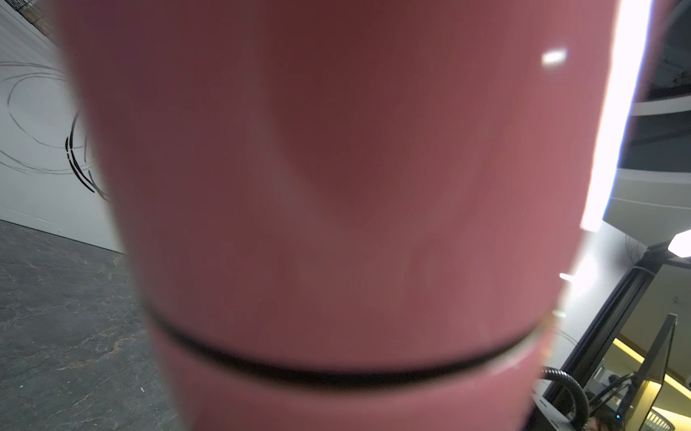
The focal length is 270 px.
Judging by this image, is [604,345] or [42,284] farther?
[604,345]

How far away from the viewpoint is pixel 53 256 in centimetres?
51.1

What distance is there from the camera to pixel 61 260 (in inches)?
20.42

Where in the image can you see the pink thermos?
(338, 193)

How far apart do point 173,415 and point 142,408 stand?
49mm

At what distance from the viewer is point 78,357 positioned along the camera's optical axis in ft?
1.262

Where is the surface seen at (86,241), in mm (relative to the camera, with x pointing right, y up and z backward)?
(-624, -61, -651)

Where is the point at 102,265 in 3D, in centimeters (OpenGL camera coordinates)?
(-53.6, -10.5, -59.4)

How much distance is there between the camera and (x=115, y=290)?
563 millimetres

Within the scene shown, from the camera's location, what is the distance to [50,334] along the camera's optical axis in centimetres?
38.3

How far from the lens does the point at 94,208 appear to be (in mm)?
631

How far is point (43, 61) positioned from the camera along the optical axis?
1.512ft

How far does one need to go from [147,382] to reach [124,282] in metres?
0.269

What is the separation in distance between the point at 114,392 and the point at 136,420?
0.165 ft

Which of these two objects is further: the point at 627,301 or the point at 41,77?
the point at 627,301

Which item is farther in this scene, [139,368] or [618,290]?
[618,290]

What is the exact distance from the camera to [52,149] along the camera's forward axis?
524 mm

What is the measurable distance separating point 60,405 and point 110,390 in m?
0.066
